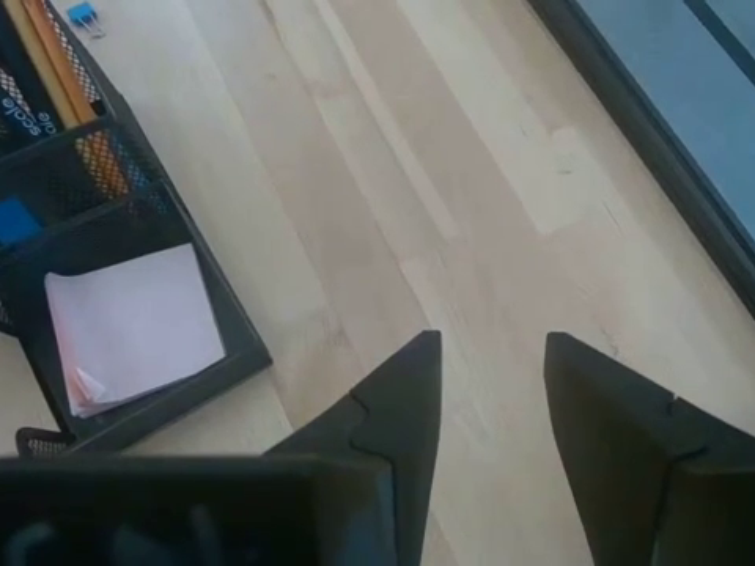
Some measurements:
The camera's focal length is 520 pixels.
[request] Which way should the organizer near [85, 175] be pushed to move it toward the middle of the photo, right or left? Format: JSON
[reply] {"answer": "right"}
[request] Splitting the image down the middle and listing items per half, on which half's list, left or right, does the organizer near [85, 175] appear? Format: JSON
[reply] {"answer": "left"}
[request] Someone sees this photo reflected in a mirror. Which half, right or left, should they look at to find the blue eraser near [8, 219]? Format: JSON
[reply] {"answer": "right"}
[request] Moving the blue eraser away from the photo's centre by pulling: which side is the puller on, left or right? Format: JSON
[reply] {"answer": "left"}
